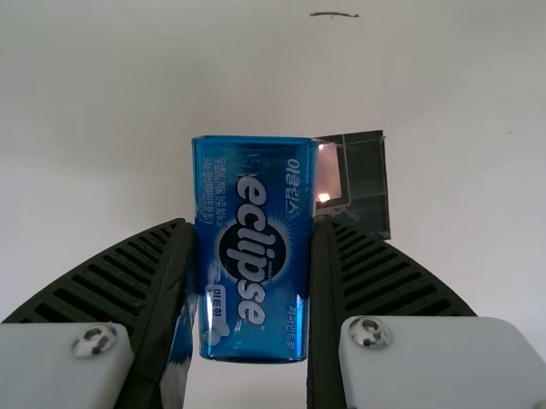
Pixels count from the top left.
[request] Is the surface at (259,374) more distant from the camera than 500mm? Return a boolean.
[reply] False
[request] How far does the camera sit from the blue box at (256,249)?
[reply] The blue box at (256,249) sits 112mm from the camera.
[request] How far off is the blue box at (256,249) from the surface at (370,328)?
[reply] The Euclidean distance from the surface at (370,328) to the blue box at (256,249) measures 52mm.
[request] What's the depth of the surface at (517,124) in this frame?
[reply] The camera sees the surface at (517,124) at a depth of 178mm.
